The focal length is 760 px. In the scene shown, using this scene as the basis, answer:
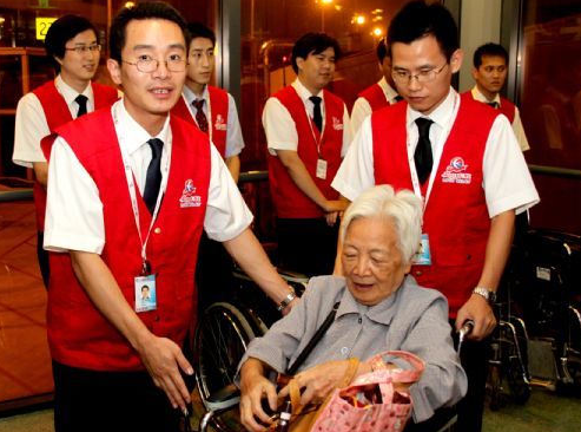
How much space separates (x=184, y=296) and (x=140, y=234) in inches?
8.9

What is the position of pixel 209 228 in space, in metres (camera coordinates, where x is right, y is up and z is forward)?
(-0.23, -0.03, 2.13)

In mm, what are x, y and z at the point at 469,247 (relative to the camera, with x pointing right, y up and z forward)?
(574, -100, 2445)

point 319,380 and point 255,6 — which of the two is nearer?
point 319,380

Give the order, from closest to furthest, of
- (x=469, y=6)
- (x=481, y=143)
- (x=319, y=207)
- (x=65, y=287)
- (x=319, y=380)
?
(x=319, y=380)
(x=65, y=287)
(x=481, y=143)
(x=319, y=207)
(x=469, y=6)

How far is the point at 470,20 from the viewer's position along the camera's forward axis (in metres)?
4.95

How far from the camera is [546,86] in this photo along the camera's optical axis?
17.5 ft

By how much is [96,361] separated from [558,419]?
2.28 metres

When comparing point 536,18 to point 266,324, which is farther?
point 536,18

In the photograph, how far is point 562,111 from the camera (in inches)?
214

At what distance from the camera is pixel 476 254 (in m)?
2.46

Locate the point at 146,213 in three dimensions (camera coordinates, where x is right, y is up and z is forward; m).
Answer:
(-0.36, 0.01, 1.89)

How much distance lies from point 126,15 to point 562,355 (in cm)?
251

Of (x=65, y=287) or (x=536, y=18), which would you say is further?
(x=536, y=18)

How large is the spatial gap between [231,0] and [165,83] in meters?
2.18

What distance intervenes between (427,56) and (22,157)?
5.76ft

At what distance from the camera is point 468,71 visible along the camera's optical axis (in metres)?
5.01

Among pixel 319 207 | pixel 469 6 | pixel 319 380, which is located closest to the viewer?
pixel 319 380

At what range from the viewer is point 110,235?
1851mm

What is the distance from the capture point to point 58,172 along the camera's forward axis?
1806 millimetres

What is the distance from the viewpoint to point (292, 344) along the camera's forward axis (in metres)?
2.00

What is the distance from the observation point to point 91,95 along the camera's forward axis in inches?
132

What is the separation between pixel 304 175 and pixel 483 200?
1405 mm
